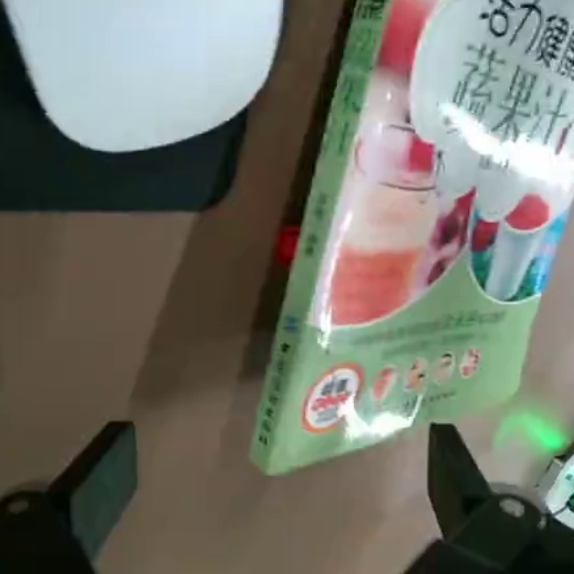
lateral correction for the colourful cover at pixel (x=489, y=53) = right
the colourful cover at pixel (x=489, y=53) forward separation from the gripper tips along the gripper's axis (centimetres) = 4
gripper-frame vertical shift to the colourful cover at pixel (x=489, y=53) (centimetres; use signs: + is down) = -12
